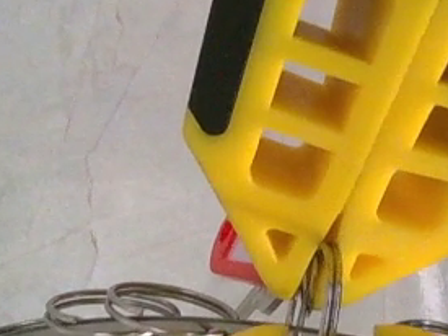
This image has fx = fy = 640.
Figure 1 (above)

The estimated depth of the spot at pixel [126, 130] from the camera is 353 millimeters.
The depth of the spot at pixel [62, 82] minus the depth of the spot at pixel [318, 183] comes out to 275 millimeters.
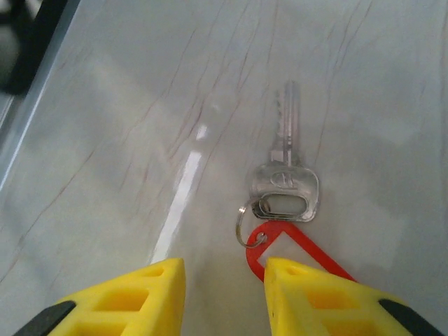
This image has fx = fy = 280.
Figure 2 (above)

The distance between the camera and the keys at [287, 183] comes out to 99 millimeters.
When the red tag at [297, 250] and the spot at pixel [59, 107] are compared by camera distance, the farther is the spot at pixel [59, 107].
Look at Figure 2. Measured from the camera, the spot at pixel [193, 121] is 112 millimeters away.
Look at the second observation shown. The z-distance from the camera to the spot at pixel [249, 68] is 109 millimeters.
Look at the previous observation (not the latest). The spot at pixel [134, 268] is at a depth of 319 millimeters.
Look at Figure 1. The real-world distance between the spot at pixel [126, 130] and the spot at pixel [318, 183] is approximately 271 millimeters.
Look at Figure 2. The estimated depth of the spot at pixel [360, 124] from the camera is 96 millimeters.
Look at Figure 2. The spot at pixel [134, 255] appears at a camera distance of 109 millimeters.
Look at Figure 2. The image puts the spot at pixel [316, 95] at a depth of 101 millimeters.
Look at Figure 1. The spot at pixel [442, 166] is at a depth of 86 millimeters.
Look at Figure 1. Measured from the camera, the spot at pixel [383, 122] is 83 millimeters away.
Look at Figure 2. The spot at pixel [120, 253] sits 110 millimeters from the camera.
